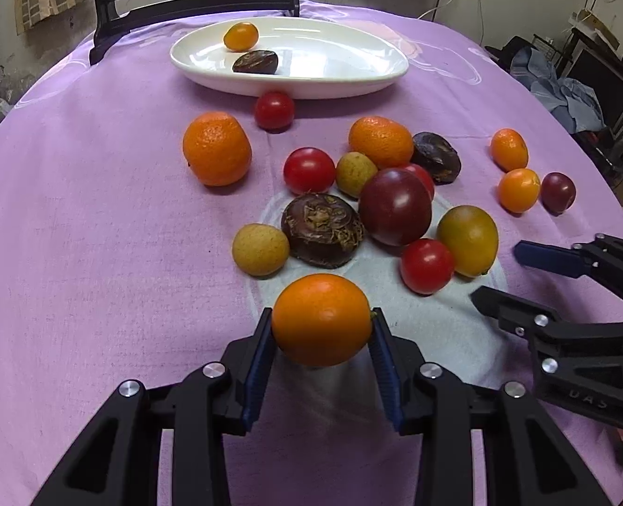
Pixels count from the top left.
distance camera to pixel (130, 144)	183 millimetres
pixel (469, 64) depth (from camera)	359 millimetres
pixel (508, 199) z distance from camera	183 millimetres
distance camera to pixel (184, 315)	128 millimetres
depth diff pixel (118, 104) - pixel (256, 343)	121 millimetres
